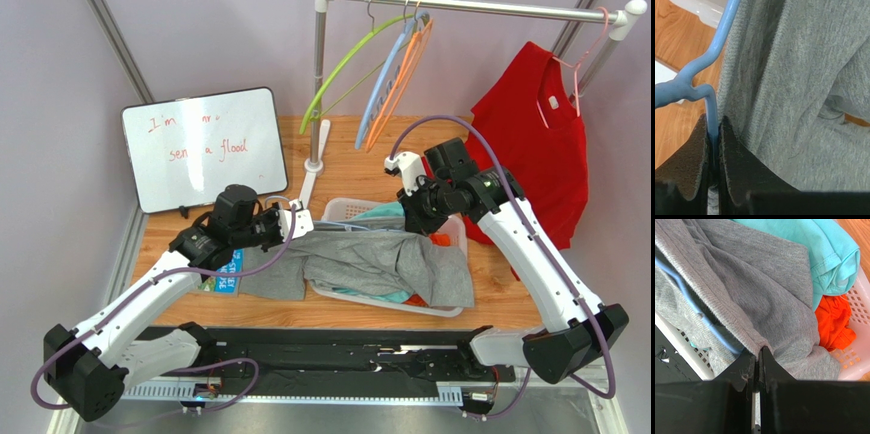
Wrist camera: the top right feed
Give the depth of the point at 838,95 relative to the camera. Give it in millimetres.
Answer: 205 mm
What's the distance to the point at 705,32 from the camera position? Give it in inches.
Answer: 14.2 in
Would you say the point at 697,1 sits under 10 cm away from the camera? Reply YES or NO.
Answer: NO
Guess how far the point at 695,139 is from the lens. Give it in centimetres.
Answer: 11.1 cm
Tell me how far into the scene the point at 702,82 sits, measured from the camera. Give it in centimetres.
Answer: 36.2 cm
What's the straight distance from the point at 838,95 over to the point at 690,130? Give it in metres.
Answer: 0.209 m
